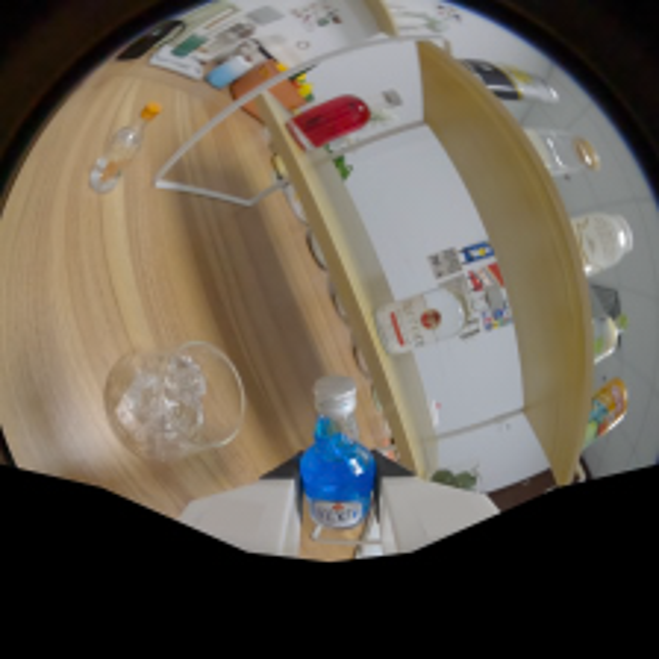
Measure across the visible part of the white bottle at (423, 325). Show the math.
Actual span ≈ 3.3 cm
Edges: (415, 298), (429, 343)
Span in pixels = √((429 − 415)² + (343 − 298)²) = 47 px
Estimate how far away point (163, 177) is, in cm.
21.4
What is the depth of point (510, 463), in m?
1.938
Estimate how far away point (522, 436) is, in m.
1.841
